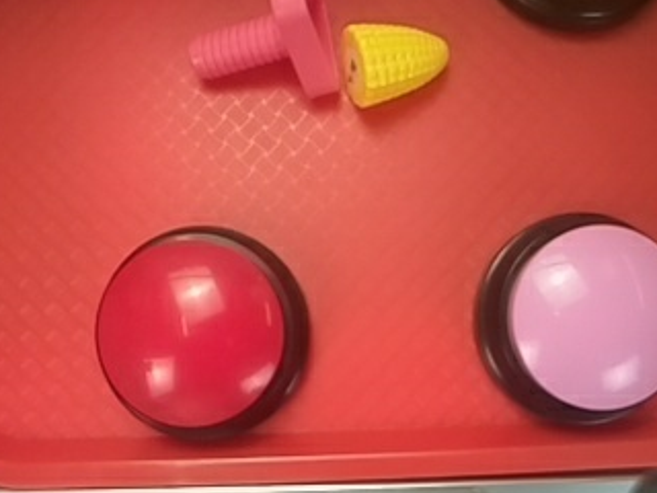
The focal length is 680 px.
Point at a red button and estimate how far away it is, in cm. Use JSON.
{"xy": [200, 333], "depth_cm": 25.2}
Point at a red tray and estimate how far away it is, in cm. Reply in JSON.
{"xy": [9, 247], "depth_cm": 28.6}
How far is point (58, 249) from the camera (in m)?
0.287
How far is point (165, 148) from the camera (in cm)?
28.9
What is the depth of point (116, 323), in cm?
25.5
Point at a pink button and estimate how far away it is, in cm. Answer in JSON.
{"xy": [596, 315], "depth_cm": 25.6}
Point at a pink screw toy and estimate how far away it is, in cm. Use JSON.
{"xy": [272, 40], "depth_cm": 27.0}
